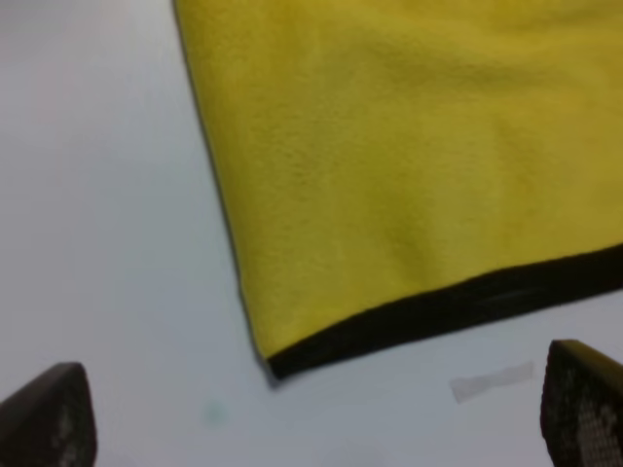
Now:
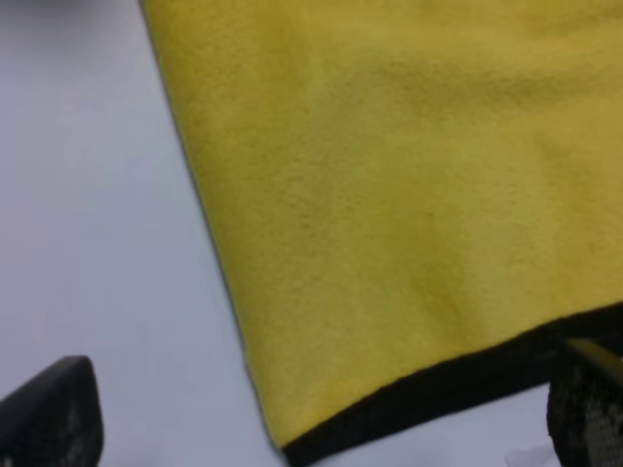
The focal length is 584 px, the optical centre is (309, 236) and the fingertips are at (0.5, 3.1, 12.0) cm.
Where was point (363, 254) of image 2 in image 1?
[345, 204]
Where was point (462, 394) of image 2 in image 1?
[419, 328]
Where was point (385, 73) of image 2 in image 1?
[373, 51]
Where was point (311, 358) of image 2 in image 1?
[297, 286]
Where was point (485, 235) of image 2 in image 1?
[446, 196]
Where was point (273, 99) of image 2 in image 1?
[277, 63]
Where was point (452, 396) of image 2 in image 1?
[410, 329]
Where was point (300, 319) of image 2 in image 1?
[289, 253]
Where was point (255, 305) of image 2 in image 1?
[252, 237]
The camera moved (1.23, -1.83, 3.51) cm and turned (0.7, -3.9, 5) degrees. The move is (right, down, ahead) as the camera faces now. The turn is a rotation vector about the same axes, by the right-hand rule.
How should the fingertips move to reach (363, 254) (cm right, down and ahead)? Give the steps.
Match in image 1: (345, 204)
Lens distortion: small
Without the rotation = (345, 204) rotated by (-0.7, 3.9, -5) degrees = (382, 206)
Shift in y = 206 - 254 = -48 px
Pixels from centre = 206 - 236 = -30 px
Depth = (focal length · move down - pixels from centre · move ahead) / shift = (584 · (-1.83) - (-30) · 3.51) / (-48) = (-1068.72 - (-105.3)) / (-48) = -963.42 / (-48) = 20.1 cm
Right of the camera = (x - centre x) · depth / focal length = (363 - 309) · 20.1 / 584 = 1.9 cm
Down from the camera = (y - centre y) · depth / focal length = (254 - 236) · 20.1 / 584 = 0.6 cm
From the fingertips = (right, down, depth) - fingertips = (1.9, 0.6, 20.1) - (0.5, 3.1, 12.0) = (1.4, -2.5, 8.1) cm
Would the fingertips close on that exact spot? no
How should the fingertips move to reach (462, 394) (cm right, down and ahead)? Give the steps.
Match in image 1: (419, 328)
Lens distortion: small
Without the rotation = (419, 328) rotated by (-0.7, 3.9, -5) degrees = (469, 325)
Shift in y = 325 - 394 = -69 px
Pixels from centre = 325 - 236 = 89 px
Depth = (focal length · move down - pixels from centre · move ahead) / shift = (584 · (-1.83) - 89 · 3.51) / (-69) = (-1068.72 - 312.39) / (-69) = -1381.11 / (-69) = 20.0 cm
Right of the camera = (x - centre x) · depth / focal length = (462 - 309) · 20.0 / 584 = 5.2 cm
Down from the camera = (y - centre y) · depth / focal length = (394 - 236) · 20.0 / 584 = 5.4 cm
From the fingertips = (right, down, depth) - fingertips = (5.2, 5.4, 20.0) - (0.5, 3.1, 12.0) = (4.7, 2.3, 8.0) cm
Would the fingertips close on that exact spot? no
